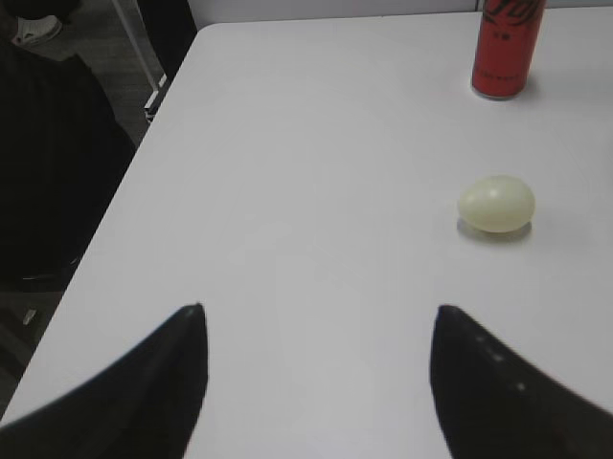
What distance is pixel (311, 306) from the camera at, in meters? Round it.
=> 0.36 meters.
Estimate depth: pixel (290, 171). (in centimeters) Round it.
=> Somewhere near 45 centimeters.
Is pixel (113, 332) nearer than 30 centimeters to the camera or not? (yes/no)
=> no
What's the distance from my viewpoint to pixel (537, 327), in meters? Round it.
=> Estimated at 0.34 meters.
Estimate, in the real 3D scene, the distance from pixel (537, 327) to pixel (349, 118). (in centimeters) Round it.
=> Best guess: 27 centimeters.
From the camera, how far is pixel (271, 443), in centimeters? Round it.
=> 31 centimeters, roughly.
